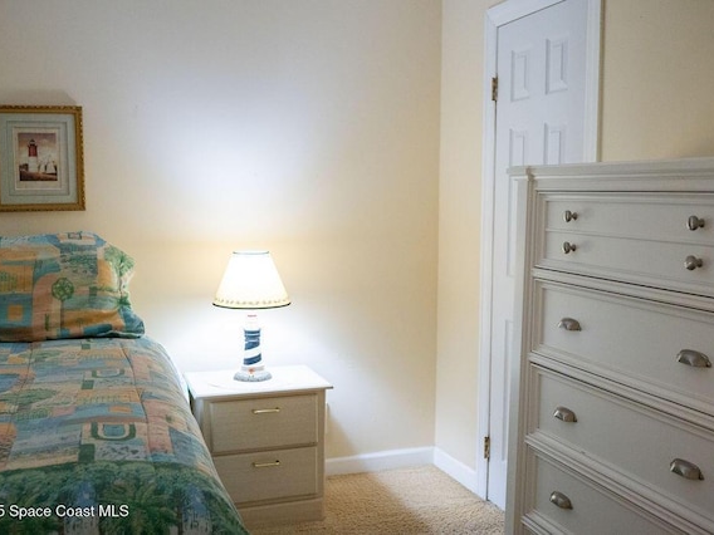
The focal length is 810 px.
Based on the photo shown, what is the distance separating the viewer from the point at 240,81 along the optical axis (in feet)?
11.2

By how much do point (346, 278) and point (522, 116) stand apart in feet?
3.50

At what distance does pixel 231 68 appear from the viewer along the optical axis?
338cm

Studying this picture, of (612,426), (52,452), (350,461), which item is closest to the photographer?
(52,452)

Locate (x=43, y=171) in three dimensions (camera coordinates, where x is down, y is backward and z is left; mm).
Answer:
(-374, -3170, 1221)

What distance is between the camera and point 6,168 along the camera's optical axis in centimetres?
312

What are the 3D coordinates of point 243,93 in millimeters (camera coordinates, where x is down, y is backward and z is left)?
(-729, -3411, 477)

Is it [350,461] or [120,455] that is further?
[350,461]

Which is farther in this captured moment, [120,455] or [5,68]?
[5,68]

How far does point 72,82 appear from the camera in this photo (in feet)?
10.4

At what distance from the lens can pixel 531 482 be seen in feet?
7.52

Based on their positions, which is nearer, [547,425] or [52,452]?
[52,452]

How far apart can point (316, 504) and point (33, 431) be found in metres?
1.66

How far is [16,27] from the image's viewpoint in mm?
3076

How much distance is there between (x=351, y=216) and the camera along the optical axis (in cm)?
363

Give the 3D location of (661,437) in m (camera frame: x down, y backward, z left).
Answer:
(0.38, -1.81, -0.68)

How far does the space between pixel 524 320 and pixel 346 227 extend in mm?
1497

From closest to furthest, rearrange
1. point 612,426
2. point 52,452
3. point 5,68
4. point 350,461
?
point 52,452
point 612,426
point 5,68
point 350,461

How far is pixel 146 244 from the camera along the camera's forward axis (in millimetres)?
3312

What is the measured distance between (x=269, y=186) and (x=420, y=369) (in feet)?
3.68

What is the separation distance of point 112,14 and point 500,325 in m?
1.98

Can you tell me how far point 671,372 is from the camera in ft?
5.82

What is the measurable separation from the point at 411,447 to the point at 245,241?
4.15ft
